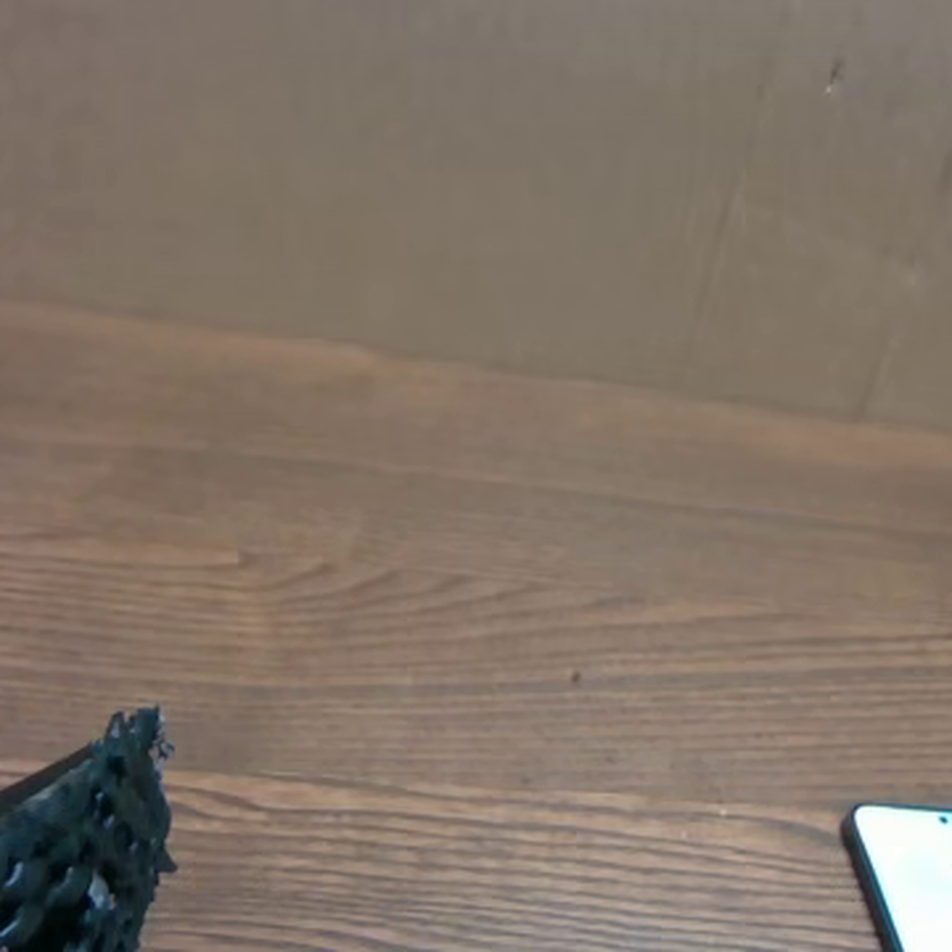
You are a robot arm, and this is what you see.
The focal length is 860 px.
Operator: Question for the scene: gripper goes 300 mm ahead in its facing direction — is the phone still beyond it? Write 1 for yes and 0 for no.
Robot: 0
Operator: sideways move needed to align with the phone in millimeters?
Robot: right 118
